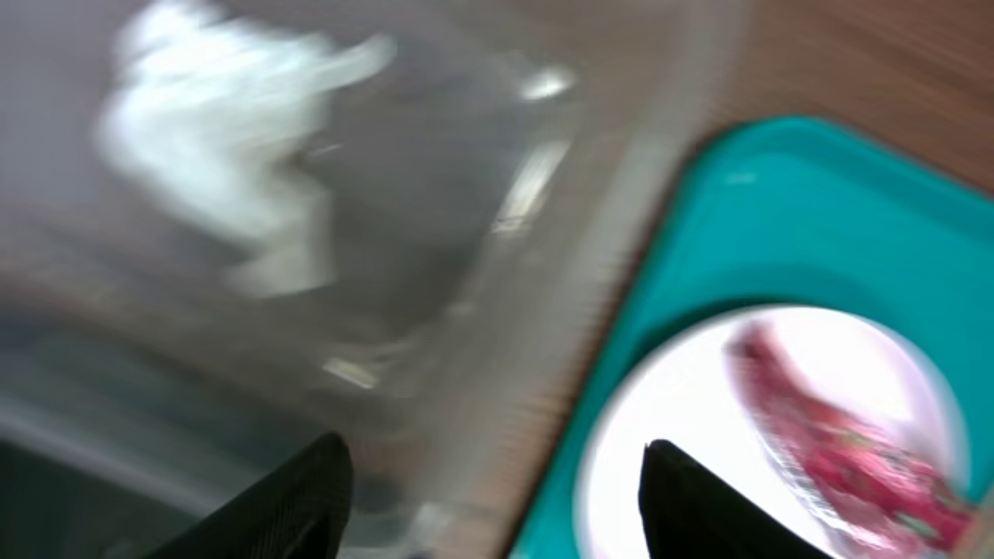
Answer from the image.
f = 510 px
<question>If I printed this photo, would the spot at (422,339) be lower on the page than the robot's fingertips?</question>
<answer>No.</answer>
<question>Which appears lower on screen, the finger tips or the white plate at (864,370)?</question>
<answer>In the picture, the finger tips appear lower than the white plate at (864,370).</answer>
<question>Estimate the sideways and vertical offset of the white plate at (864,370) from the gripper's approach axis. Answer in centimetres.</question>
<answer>Go 17.9 cm right and 7.4 cm down.</answer>
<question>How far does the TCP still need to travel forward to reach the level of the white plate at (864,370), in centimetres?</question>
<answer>12.9 cm ahead.</answer>
